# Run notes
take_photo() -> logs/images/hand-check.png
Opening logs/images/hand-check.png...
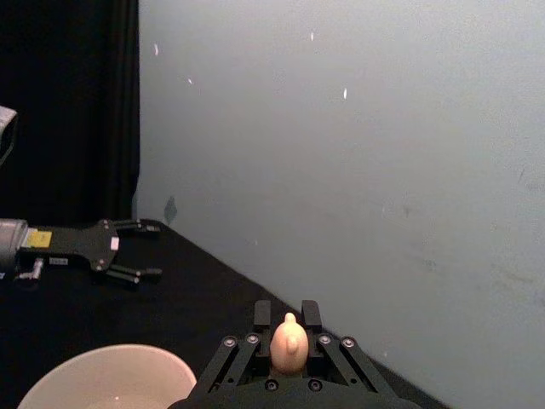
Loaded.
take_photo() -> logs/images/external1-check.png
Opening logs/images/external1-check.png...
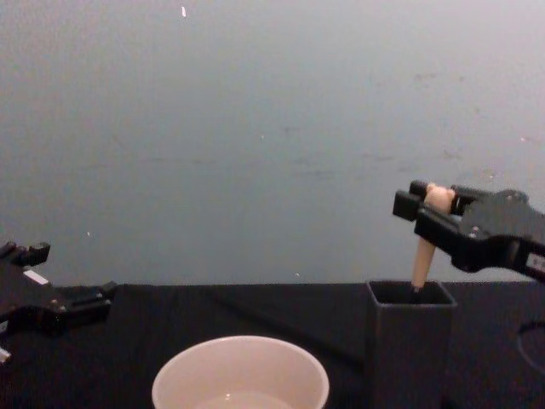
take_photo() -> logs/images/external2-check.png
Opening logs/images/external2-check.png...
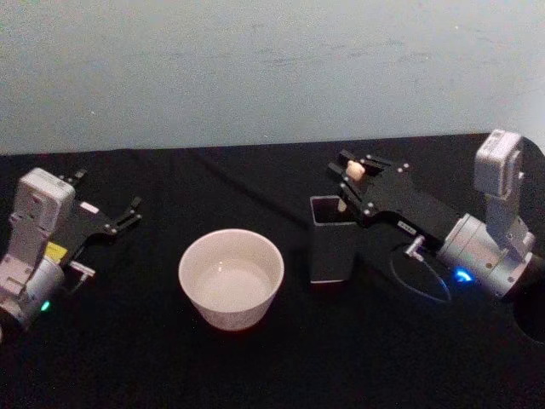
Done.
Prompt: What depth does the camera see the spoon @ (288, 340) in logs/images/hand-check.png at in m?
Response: 0.131

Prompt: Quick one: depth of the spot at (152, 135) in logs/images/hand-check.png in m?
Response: 0.920

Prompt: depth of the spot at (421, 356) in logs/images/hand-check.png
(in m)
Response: 0.431

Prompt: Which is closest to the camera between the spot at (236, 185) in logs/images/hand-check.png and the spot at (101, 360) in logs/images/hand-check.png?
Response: spot at (101, 360) in logs/images/hand-check.png

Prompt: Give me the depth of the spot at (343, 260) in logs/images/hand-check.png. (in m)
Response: 0.507

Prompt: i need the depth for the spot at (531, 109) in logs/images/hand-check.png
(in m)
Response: 0.333

